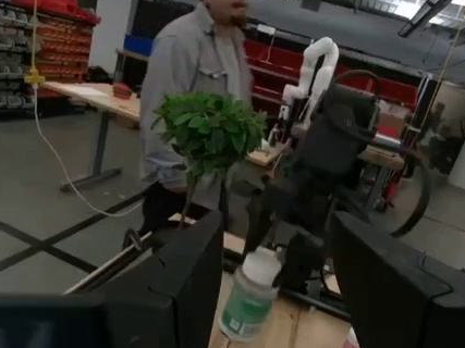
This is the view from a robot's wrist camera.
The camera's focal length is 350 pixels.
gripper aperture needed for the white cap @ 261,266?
Roughly 45 millimetres.
